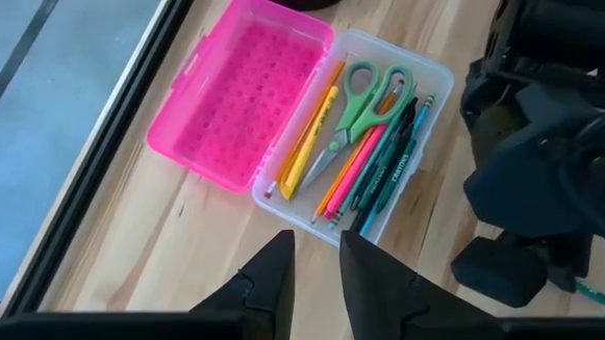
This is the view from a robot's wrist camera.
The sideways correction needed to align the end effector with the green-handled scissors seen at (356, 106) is 2.4 in to the right.
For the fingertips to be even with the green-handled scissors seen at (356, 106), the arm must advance 10.9 in.
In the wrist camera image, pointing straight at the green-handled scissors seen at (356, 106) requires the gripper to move up.
